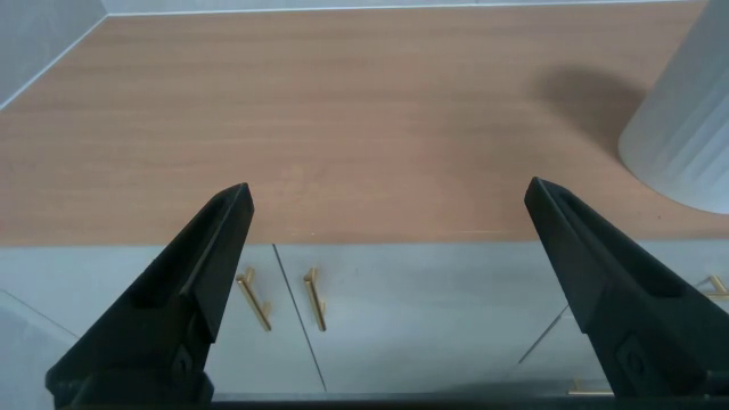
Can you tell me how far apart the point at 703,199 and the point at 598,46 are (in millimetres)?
422

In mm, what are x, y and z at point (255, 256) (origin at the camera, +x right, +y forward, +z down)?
(-132, 438, 58)

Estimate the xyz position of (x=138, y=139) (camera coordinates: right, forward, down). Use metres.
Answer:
(-0.311, 0.495, -0.093)

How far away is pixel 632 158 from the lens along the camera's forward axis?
44.0 centimetres

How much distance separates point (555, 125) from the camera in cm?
51.4

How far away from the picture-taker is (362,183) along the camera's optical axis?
1.414 feet

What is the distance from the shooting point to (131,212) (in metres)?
0.407

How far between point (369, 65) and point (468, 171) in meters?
0.295

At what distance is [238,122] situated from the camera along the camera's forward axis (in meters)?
0.518

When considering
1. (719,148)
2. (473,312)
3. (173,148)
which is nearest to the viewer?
(719,148)

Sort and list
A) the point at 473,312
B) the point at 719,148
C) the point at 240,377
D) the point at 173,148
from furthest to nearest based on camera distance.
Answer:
the point at 240,377
the point at 473,312
the point at 173,148
the point at 719,148

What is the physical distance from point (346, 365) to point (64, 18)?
0.902m

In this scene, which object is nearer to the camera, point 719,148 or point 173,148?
point 719,148

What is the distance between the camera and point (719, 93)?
339 mm

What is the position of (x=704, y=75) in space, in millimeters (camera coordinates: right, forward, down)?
(322, 347, -126)

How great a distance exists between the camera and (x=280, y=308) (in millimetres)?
567

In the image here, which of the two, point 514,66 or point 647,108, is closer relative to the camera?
point 647,108

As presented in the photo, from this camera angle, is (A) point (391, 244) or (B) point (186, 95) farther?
(B) point (186, 95)

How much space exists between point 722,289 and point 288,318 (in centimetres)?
62.6

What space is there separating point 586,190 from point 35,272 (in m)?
0.688

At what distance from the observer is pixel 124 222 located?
1.307 ft

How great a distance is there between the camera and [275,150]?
1.549 feet

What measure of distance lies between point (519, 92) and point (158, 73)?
23.48 inches
